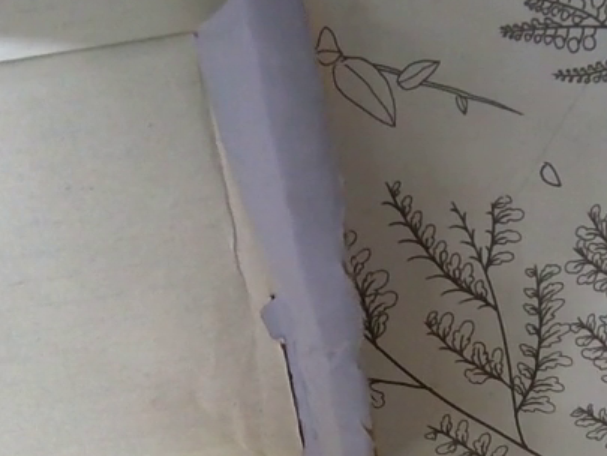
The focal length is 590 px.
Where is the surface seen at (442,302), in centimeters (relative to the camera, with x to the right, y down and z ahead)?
(2.3, 1.2, 9.3)

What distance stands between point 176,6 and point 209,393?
0.060m

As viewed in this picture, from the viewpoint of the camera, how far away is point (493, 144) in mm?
88

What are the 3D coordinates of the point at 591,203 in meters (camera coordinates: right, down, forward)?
(0.045, -0.004, 0.088)

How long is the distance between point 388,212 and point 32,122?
0.181 ft

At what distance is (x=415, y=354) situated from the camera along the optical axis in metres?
0.095

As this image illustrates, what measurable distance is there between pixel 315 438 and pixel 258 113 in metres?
0.051

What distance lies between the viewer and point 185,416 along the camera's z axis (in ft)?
0.327

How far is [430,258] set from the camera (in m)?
0.092

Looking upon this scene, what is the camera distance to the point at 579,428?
96mm

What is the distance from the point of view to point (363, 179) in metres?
0.090

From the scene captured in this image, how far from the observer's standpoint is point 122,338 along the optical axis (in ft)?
0.320

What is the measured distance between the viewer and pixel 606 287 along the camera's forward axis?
0.090 metres

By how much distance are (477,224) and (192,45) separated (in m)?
0.050

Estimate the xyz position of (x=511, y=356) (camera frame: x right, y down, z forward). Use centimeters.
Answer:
(3.5, 2.1, 9.4)

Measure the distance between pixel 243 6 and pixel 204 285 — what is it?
4.2 centimetres

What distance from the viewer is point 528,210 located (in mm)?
89

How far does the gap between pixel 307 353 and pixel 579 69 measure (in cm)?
5.8
